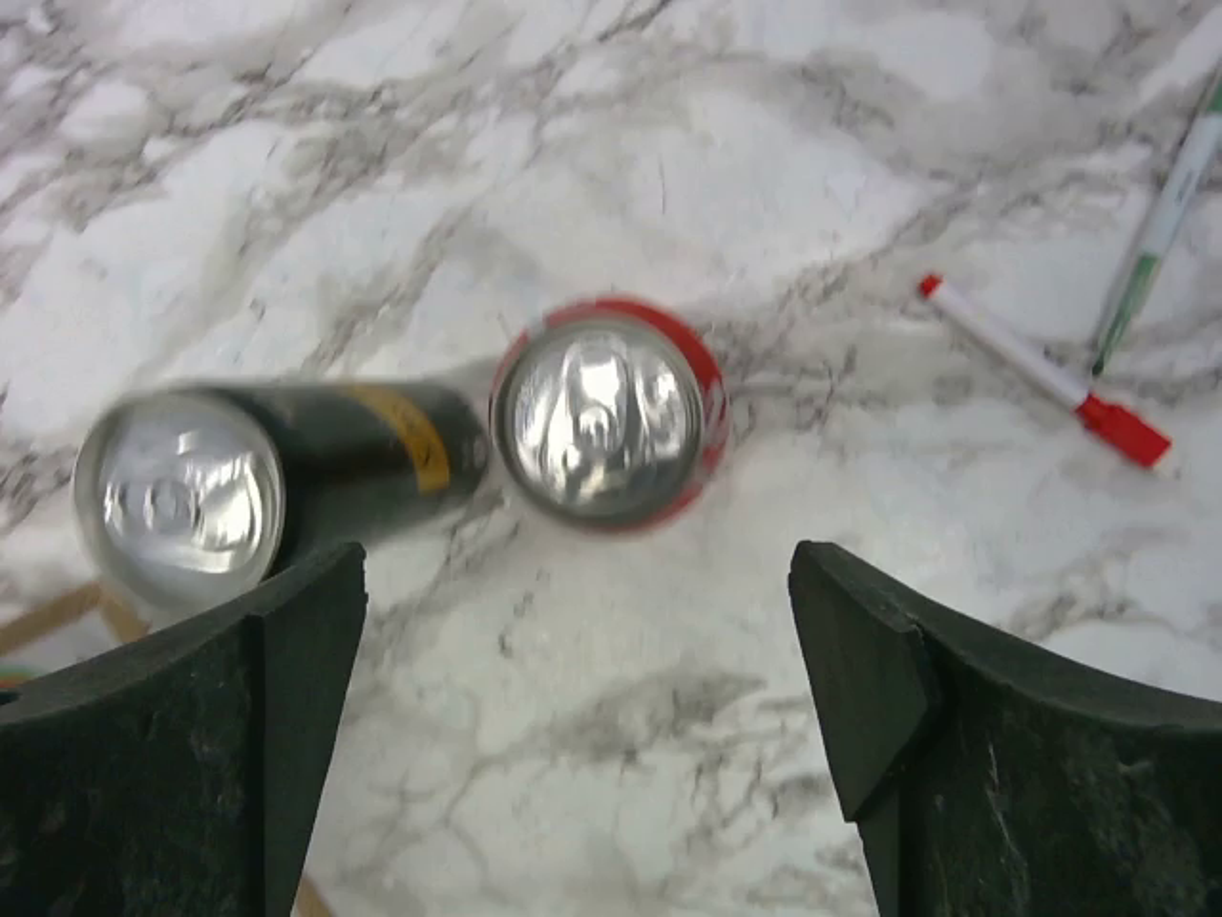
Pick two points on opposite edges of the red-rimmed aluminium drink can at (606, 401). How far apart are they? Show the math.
Actual span ≈ 5.8 cm
Edges: (586, 300), (631, 527)
Span in pixels = √((631 − 586)² + (527 − 300)²) = 231 px
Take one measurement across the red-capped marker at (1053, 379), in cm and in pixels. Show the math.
Actual span ≈ 10.7 cm
Edges: (920, 282), (1164, 460)
Span in pixels = √((1164 − 920)² + (460 − 282)²) = 302 px
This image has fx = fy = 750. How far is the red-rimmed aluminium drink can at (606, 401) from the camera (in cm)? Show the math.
Distance from the camera = focal length × actual span ÷ span in pixels = 750 × 5.8 ÷ 231 = 18.8 cm
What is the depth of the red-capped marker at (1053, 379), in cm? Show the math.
Distance from the camera = focal length × actual span ÷ span in pixels = 750 × 10.7 ÷ 302 = 26.6 cm
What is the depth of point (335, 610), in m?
0.130
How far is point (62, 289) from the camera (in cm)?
32.9
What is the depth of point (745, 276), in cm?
28.8
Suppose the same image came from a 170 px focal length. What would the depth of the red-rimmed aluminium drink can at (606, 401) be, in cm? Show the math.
Distance from the camera = focal length × actual span ÷ span in pixels = 170 × 5.8 ÷ 231 = 4.3 cm
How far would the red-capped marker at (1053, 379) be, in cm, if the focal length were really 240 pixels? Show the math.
Distance from the camera = focal length × actual span ÷ span in pixels = 240 × 10.7 ÷ 302 = 8.5 cm
